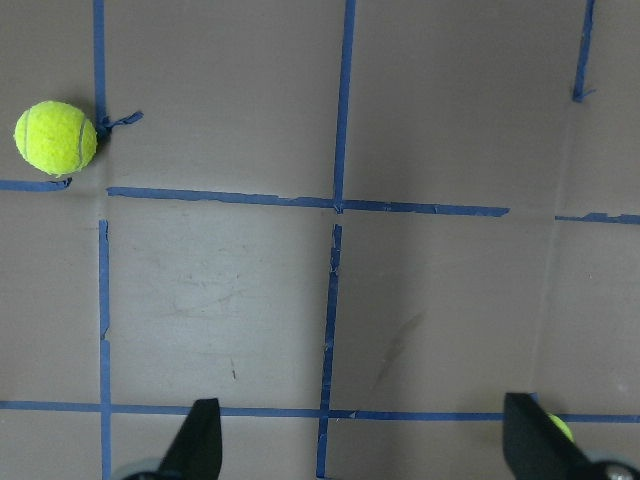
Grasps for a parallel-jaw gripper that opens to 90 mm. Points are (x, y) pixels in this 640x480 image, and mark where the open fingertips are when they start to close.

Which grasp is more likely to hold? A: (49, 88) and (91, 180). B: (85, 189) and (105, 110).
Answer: A

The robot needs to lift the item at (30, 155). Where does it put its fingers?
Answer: [[62, 91], [63, 185]]

